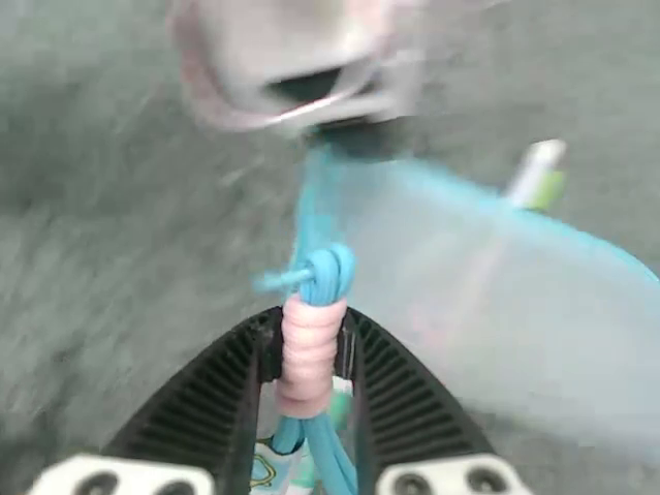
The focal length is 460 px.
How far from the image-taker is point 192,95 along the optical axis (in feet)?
0.756

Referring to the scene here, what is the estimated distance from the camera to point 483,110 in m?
0.267

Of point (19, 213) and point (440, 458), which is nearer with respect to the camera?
point (440, 458)

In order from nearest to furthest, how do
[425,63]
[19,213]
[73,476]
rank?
[73,476] < [19,213] < [425,63]

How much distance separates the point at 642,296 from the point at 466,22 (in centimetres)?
19.9

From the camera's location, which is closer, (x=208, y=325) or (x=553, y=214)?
(x=208, y=325)

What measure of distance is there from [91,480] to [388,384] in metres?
0.058

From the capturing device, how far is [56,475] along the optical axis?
0.235 feet

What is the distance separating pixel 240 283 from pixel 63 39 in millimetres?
139

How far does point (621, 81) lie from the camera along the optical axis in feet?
0.983

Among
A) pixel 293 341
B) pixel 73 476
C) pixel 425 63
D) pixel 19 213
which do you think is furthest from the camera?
pixel 425 63

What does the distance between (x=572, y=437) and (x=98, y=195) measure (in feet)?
0.955

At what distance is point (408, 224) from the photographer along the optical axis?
252 mm

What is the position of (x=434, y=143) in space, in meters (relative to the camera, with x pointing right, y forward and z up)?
(0.058, 0.258, 0.058)

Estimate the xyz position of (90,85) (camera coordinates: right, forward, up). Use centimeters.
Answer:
(-11.1, 22.0, 7.5)

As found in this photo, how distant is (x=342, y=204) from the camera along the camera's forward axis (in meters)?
0.245

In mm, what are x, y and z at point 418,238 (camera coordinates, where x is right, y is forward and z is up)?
(49, 253, 5)

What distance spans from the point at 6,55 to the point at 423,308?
23.5cm

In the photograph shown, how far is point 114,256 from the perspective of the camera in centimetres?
22.2

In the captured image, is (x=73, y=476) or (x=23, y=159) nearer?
(x=73, y=476)

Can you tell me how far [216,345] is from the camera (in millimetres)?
113

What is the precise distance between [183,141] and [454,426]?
0.191 m

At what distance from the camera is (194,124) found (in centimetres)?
23.0
